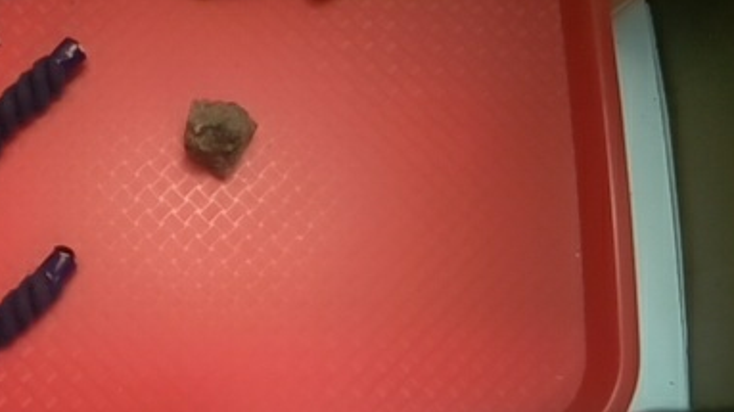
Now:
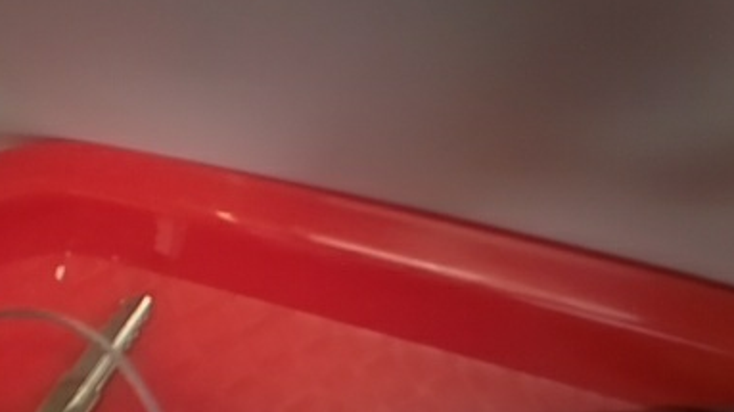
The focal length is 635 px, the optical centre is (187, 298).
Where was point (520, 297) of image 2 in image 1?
out of view
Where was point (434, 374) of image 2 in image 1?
out of view
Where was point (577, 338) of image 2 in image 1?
out of view
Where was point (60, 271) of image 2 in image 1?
out of view
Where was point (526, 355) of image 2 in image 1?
out of view
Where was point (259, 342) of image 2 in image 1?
out of view
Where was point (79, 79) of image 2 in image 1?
out of view
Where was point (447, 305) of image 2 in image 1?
out of view
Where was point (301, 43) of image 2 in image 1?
out of view
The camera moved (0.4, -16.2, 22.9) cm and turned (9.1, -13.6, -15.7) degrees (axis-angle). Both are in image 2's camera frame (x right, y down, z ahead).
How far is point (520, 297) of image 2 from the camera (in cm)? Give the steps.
Same point in image 1: out of view, so can't triangulate
Estimated depth ≈ 9.8 cm
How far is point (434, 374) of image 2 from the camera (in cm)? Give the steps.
Same point in image 1: out of view, so can't triangulate
Estimated depth ≈ 11.0 cm
